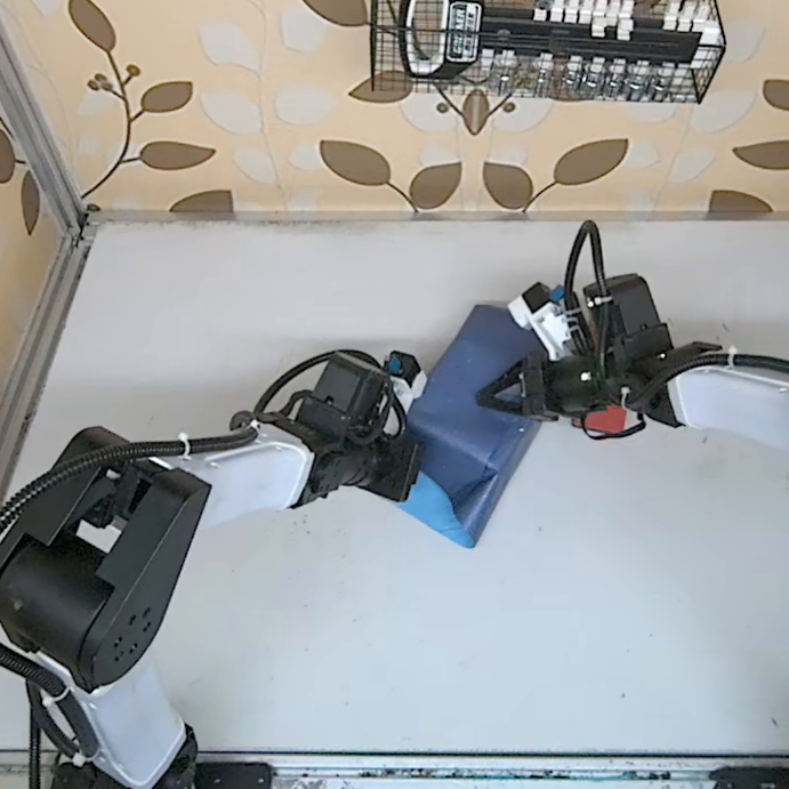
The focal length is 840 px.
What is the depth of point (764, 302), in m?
1.13
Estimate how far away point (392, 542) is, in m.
0.93
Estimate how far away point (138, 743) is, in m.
0.61
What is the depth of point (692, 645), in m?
0.86
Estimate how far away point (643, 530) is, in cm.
91.5
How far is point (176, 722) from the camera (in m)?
0.65
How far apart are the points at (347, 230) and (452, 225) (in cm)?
15.4
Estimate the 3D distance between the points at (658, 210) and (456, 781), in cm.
82.2
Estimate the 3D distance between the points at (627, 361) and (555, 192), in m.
0.48
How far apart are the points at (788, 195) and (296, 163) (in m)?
0.72
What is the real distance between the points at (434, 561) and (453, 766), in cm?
20.3
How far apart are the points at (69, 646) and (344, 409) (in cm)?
33.2
